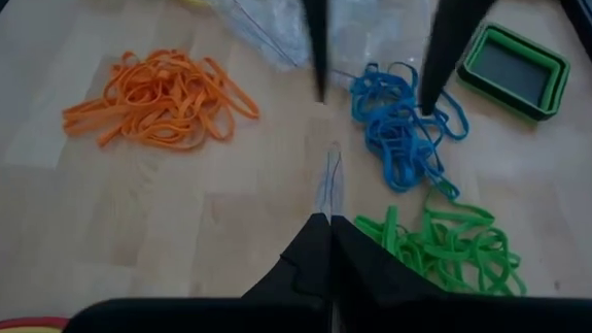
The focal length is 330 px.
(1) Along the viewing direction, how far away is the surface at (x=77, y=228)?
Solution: 10.1 inches.
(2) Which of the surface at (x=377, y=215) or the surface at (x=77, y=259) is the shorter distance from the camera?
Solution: The surface at (x=77, y=259).
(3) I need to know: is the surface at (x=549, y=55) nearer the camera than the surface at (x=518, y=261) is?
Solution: Nope.
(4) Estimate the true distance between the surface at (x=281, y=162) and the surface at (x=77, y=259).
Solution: 7.0 inches.
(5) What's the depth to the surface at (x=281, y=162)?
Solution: 12.2 inches.
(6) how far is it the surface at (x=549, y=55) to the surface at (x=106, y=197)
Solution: 20.4 inches.
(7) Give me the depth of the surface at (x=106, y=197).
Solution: 10.7 inches.
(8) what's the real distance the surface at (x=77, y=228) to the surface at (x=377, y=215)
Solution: 9.7 inches.
